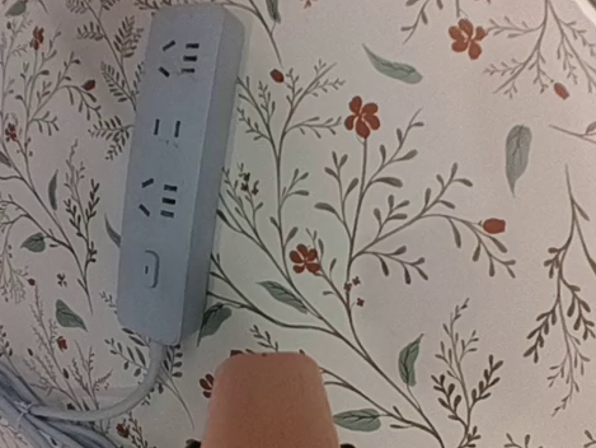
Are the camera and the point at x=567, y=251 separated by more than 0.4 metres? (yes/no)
no
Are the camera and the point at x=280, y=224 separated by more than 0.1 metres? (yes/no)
yes
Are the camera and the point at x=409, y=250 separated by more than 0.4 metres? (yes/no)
no
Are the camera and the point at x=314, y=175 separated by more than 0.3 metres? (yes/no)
no
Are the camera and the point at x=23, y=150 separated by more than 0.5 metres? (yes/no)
no
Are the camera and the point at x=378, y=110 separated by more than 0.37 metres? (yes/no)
no
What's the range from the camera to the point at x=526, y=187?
The camera is 0.176 metres from the point at x=526, y=187.
